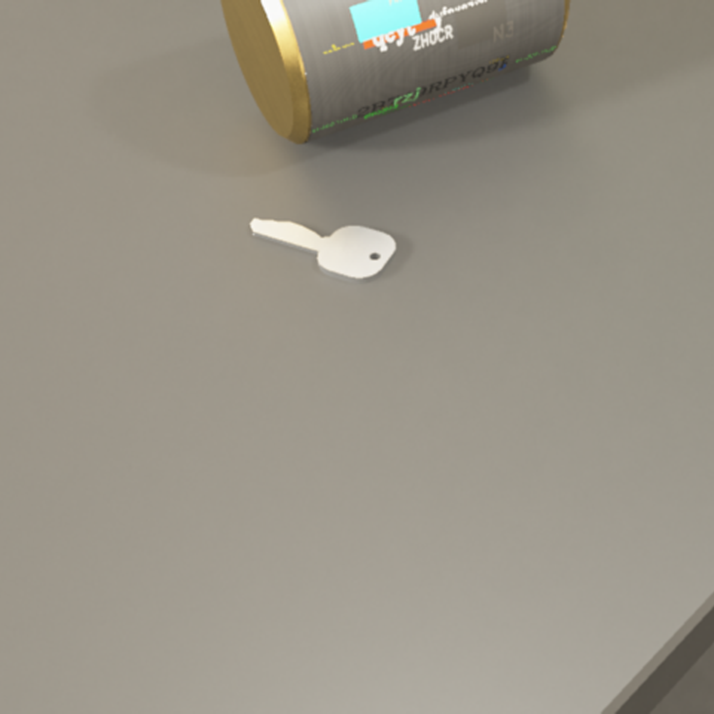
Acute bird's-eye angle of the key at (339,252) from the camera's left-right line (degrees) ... 29
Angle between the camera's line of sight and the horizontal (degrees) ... 47
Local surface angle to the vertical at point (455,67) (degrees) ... 16
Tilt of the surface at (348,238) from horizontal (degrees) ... 0
